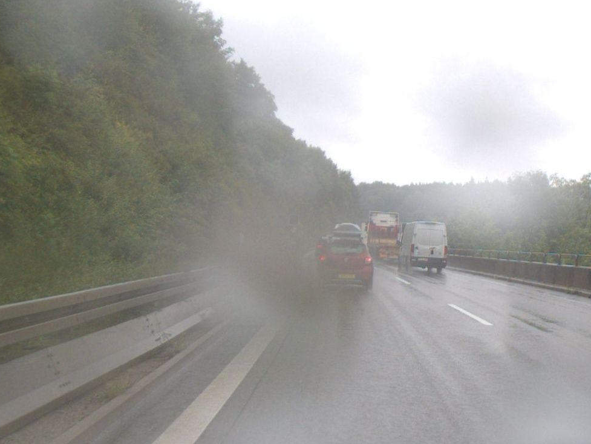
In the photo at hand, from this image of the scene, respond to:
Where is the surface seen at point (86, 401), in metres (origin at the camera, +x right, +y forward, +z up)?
(-1.86, 8.99, -1.54)

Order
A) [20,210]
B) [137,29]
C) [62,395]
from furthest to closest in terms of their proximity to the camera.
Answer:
[137,29] → [20,210] → [62,395]

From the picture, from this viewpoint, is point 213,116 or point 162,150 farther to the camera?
point 213,116

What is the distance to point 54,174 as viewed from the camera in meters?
19.7

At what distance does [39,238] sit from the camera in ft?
60.5

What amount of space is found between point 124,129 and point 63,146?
667 cm

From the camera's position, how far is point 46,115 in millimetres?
23354

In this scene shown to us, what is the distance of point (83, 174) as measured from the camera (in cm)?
2219

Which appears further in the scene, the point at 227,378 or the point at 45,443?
the point at 227,378

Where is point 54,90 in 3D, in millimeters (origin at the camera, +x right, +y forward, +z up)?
(-5711, 24033, 2981)

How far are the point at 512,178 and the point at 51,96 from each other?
45.2m

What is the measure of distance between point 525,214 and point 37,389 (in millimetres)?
57097

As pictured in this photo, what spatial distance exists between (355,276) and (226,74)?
45181 mm

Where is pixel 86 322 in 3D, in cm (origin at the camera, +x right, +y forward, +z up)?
(-210, 1013, -97)

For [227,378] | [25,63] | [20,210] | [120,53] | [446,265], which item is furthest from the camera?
[446,265]

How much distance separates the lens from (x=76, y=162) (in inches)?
913

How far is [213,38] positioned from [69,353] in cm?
6654

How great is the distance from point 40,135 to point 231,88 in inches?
2122

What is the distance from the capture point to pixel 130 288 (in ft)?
38.8

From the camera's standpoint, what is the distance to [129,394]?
900 cm

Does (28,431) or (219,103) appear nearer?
(28,431)

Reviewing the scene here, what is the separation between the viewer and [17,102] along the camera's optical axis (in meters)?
23.3

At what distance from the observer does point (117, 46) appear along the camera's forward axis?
40.0 m
